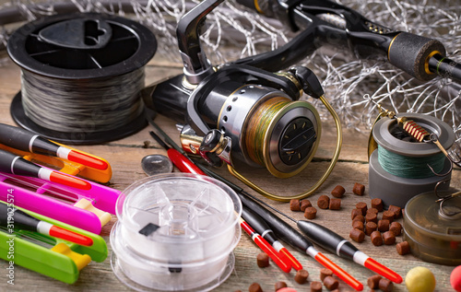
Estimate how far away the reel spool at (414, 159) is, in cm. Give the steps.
Opposite edges: (402, 113), (402, 208)
Actual size ≈ 5.3 cm
Size in the image = 208 - 113 = 95 px
Focal length ≈ 910 px
Depth = focal length · actual size / size in the image = 910 · 5.3 / 95 = 50.8 cm
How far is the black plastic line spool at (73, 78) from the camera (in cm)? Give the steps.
Opposite edges: (6, 47), (157, 47)
Actual size ≈ 10.0 cm
Size in the image = 157 - 6 = 151 px
Depth = focal length · actual size / size in the image = 910 · 10.0 / 151 = 60.3 cm
